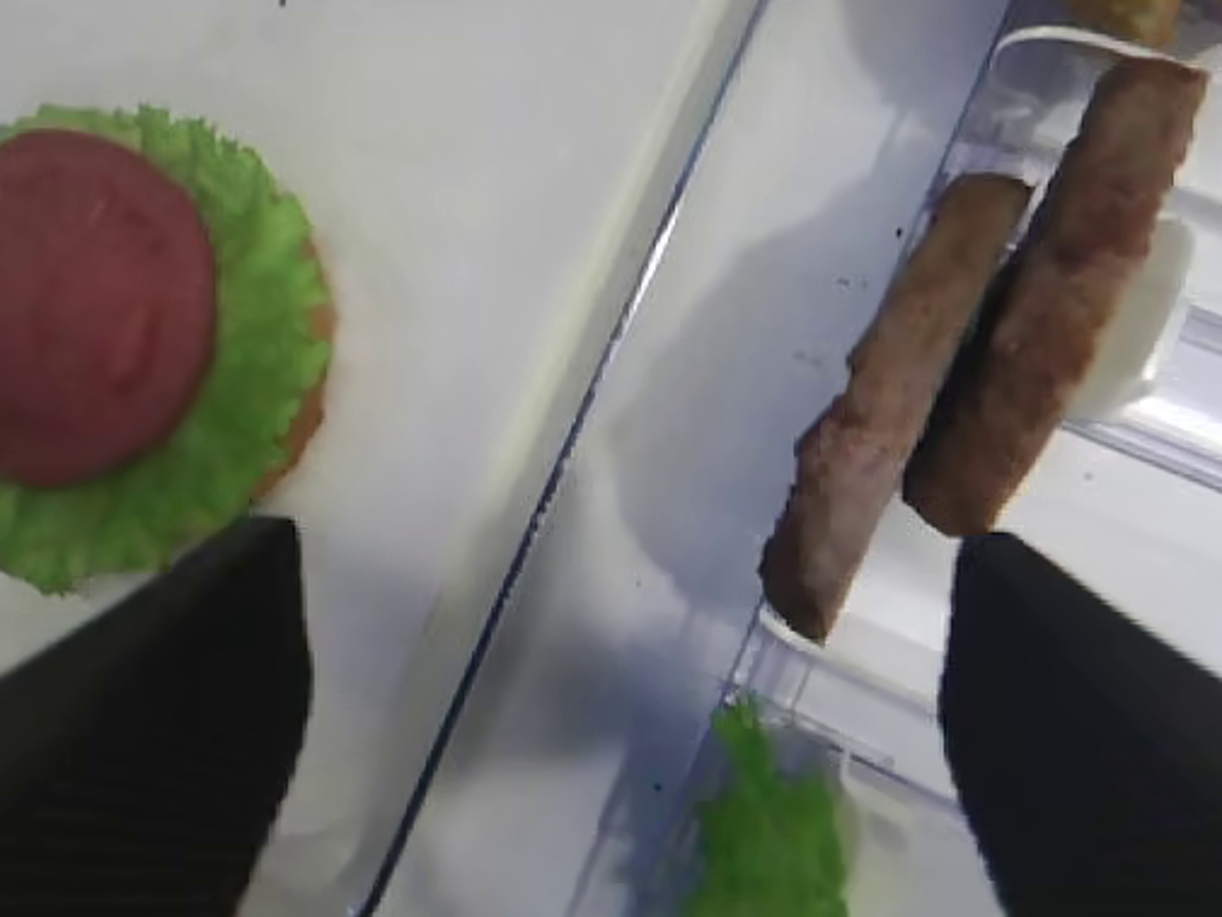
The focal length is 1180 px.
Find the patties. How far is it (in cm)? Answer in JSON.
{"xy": [988, 356], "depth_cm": 17.8}
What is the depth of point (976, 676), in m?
0.113
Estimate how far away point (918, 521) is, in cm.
26.5
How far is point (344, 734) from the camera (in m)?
0.281
